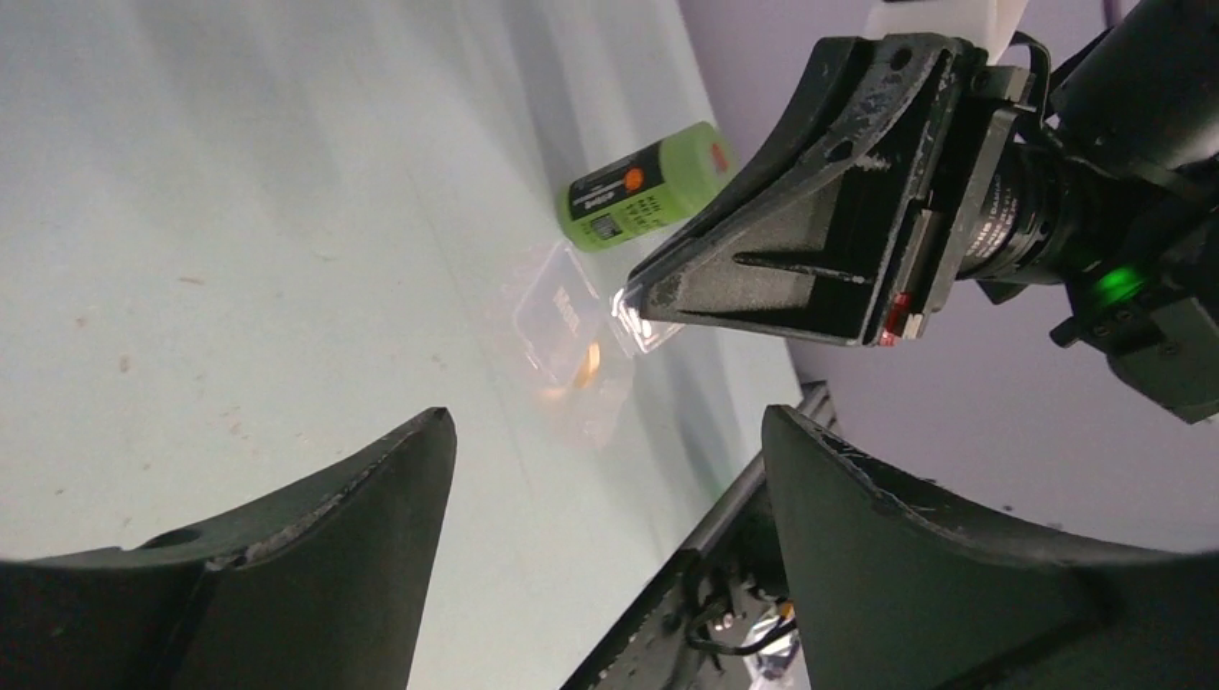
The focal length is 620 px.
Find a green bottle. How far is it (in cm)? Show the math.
Pixel: (653, 187)
Edge pixels: (563, 231), (731, 151)
Span in the image = √((731 - 563)² + (231 - 151)²) = 186 px
Physical span ≈ 11.7 cm
Depth = focal length · physical span / span in the image = 620 · 11.7 / 186 = 39.0 cm
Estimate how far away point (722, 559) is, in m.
0.463
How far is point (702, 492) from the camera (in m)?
0.481
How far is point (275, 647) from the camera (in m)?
0.072
